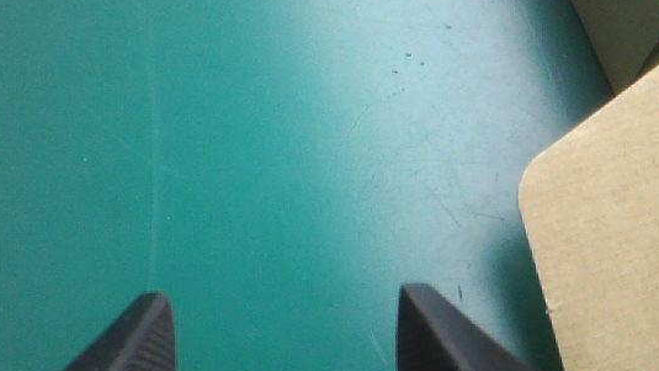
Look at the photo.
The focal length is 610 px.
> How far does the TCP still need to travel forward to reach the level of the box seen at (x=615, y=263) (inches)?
Around 4.3 in forward.
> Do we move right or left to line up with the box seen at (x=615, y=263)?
Right!
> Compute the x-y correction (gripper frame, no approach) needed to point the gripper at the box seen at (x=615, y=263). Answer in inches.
Move 5.1 in right and 1.8 in down.
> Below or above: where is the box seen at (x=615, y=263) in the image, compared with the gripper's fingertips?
The box seen at (x=615, y=263) appears above the gripper's fingertips in the image.
